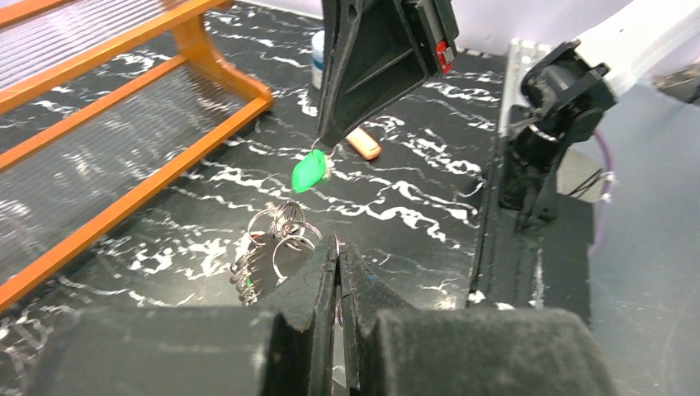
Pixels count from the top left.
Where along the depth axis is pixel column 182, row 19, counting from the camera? 38.0 centimetres
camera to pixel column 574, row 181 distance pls 47.3 centimetres
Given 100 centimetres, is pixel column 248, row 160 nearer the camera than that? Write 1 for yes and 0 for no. 1
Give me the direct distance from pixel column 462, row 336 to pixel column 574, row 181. 53.5 centimetres
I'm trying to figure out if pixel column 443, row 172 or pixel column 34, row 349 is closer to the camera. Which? pixel column 34, row 349
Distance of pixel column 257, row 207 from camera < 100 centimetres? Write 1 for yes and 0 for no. 1
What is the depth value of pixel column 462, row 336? 3.2 centimetres
